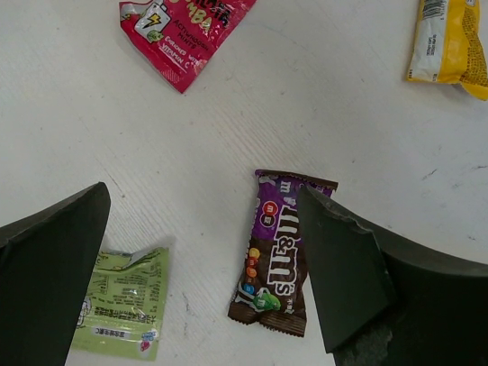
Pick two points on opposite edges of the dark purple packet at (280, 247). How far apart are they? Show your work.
True span: about 12.0 cm
Edge pixels: (263, 324), (297, 174)
Apparent span = sqrt((297 - 263)^2 + (324 - 174)^2) = 154 px
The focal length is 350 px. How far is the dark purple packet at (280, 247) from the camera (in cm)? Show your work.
Distance from the camera = focal length * true span / apparent span = 350 * 12.0 / 154 = 27.3 cm
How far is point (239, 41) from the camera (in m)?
0.297
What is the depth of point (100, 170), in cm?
29.4
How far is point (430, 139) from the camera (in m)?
0.293
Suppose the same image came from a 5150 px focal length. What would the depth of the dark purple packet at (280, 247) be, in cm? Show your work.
Distance from the camera = focal length * true span / apparent span = 5150 * 12.0 / 154 = 401.3 cm
